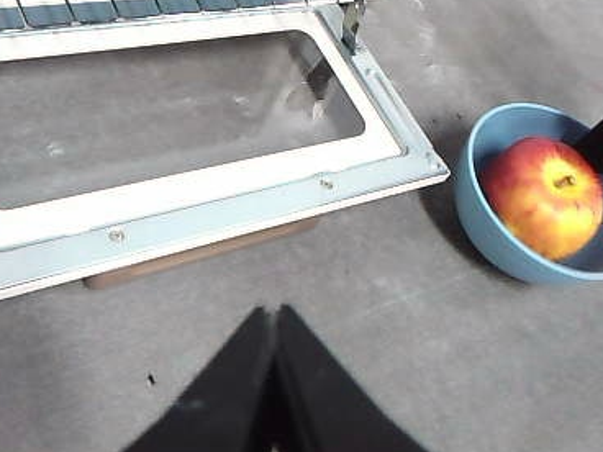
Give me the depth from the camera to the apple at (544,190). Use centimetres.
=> 43.9 cm
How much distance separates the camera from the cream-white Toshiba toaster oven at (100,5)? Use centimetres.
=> 43.2 cm
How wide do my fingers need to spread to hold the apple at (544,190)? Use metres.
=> 0.071 m
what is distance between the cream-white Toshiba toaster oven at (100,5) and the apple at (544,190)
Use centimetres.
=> 28.2 cm
